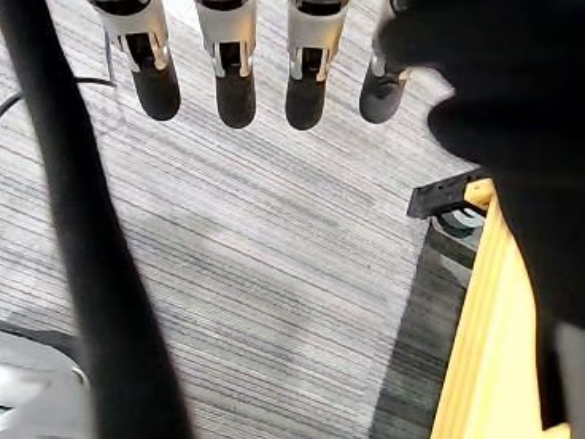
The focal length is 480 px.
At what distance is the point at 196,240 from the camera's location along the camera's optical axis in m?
0.63

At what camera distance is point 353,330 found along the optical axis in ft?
2.35

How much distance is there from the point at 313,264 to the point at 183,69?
0.34m

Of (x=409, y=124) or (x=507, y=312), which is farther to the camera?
(x=409, y=124)

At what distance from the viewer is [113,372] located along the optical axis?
8.5cm

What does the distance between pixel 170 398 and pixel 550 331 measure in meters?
0.07

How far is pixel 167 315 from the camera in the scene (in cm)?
60.4

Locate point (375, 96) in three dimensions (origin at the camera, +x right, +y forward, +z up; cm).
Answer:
(2.7, 15.8, 4.0)

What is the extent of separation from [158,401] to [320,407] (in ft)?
2.07

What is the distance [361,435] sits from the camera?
697mm

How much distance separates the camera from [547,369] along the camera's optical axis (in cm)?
8.5

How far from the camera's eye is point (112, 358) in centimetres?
8.5

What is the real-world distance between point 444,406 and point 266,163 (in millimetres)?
384

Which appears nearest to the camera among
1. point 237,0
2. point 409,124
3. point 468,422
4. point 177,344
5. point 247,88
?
point 237,0

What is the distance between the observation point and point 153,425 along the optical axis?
86 millimetres

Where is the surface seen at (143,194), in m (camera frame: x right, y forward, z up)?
(-0.193, 0.614, 0.032)

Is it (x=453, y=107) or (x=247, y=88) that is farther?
(x=247, y=88)

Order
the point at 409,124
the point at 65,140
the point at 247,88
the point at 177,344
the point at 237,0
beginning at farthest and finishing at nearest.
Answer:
the point at 409,124 → the point at 177,344 → the point at 247,88 → the point at 237,0 → the point at 65,140

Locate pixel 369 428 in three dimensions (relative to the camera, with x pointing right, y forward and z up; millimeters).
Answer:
(109, 704, -297)

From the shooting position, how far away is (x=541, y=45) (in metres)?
0.06

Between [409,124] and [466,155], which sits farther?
[409,124]

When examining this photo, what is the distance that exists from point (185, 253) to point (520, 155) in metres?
0.59

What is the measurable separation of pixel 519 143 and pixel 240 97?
124mm
